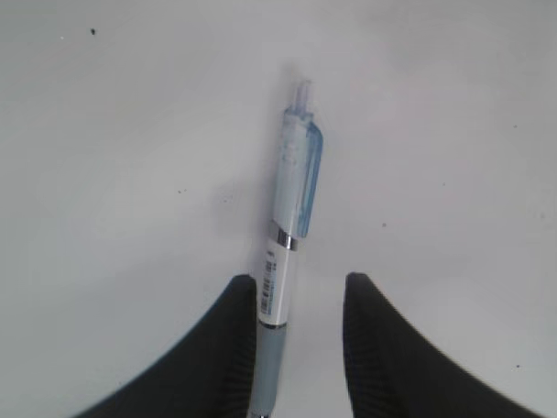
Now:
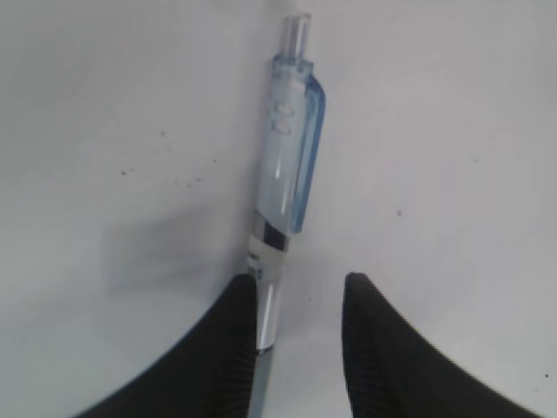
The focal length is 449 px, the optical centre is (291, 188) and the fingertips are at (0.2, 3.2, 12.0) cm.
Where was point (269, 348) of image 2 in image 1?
[283, 325]
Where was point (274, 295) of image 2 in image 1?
[286, 282]
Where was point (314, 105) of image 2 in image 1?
[314, 143]
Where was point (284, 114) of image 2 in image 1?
[291, 149]
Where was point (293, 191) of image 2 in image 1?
[299, 207]
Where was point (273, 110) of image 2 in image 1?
[283, 146]
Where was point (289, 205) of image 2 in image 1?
[296, 218]
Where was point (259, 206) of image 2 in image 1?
[274, 216]
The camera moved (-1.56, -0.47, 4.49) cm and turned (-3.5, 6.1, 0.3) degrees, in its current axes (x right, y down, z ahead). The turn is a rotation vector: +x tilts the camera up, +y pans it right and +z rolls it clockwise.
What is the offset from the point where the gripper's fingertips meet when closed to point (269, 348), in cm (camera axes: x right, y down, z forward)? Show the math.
Match in image 1: (283, 325)
Lens distortion: small
Without the rotation = (283, 325) rotated by (3.5, -6.1, -0.3) degrees = (236, 297)
Parallax in y = 297 - 348 = -51 px
Pixels from centre = 297 - 188 = 109 px
Depth = (focal length × move down - pixels from centre × move ahead) / parallax = (449 × (-0.47) - 109 × 4.49) / (-51) = (-211.03 - 489.41) / (-51) = -700.44 / (-51) = 13.7 cm
Right of the camera = (x - centre x) × depth / focal length = (269 - 291) × 13.7 / 449 = -0.7 cm
Down from the camera = (y - centre y) × depth / focal length = (348 - 188) × 13.7 / 449 = 4.9 cm
Offset = (right, down, depth) - fingertips = (-0.7, 4.9, 13.7) - (0.2, 3.2, 12.0) = (-0.9, 1.7, 1.7) cm
Between the fingers? no
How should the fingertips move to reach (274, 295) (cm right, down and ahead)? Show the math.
Match in image 1: (286, 282)
Lens distortion: small
Without the rotation = (286, 282) rotated by (3.5, -6.1, -0.3) degrees = (239, 254)
Parallax in y = 254 - 295 = -41 px
Pixels from centre = 254 - 188 = 66 px
Depth = (focal length × move down - pixels from centre × move ahead) / parallax = (449 × (-0.47) - 66 × 4.49) / (-41) = (-211.03 - 296.34) / (-41) = -507.37 / (-41) = 12.4 cm
Right of the camera = (x - centre x) × depth / focal length = (274 - 291) × 12.4 / 449 = -0.5 cm
Down from the camera = (y - centre y) × depth / focal length = (295 - 188) × 12.4 / 449 = 3.0 cm
Offset = (right, down, depth) - fingertips = (-0.5, 3.0, 12.4) - (0.2, 3.2, 12.0) = (-0.7, -0.2, 0.4) cm
Between the fingers? yes
